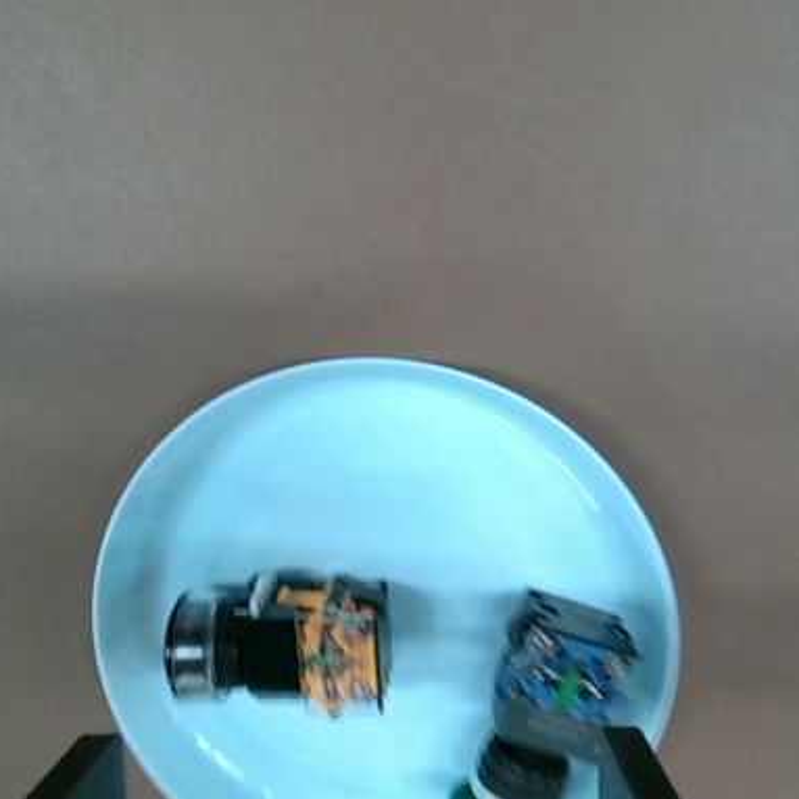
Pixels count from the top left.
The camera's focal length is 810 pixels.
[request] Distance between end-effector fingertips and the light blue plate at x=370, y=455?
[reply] about 10.9 centimetres
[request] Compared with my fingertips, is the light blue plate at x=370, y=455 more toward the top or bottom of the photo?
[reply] top
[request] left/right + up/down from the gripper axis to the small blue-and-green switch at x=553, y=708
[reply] 5.1 centimetres right, 2.4 centimetres down
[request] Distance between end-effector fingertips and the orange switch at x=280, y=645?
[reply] about 8.6 centimetres
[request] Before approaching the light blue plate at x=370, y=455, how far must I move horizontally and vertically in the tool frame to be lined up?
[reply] 0.5 centimetres left, 4.9 centimetres up
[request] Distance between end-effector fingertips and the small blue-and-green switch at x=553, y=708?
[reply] about 9.3 centimetres
